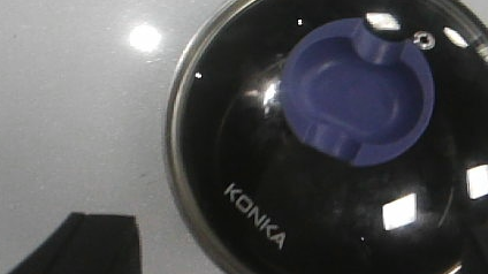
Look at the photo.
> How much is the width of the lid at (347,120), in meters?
~0.154 m.
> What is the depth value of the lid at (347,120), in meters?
~0.224 m.
